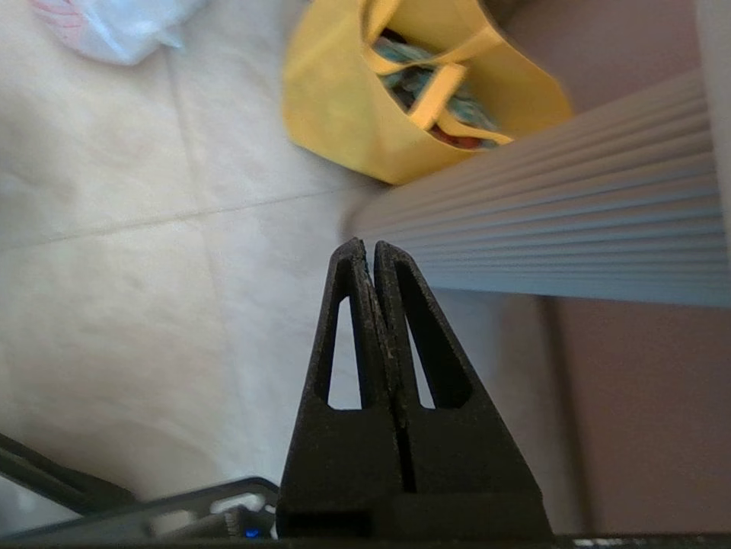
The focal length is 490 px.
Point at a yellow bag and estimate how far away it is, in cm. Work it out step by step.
Position in the image: (346, 120)
Opposite edges: (284, 91), (562, 91)
Size in the image = 562 - 284 = 278 px
Real size ≈ 38.0 cm
Distance = focal length · real size / size in the image = 490 · 38.0 / 278 = 67.0 cm
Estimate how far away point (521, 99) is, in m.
0.608
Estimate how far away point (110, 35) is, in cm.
61.1
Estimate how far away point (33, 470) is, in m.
0.552
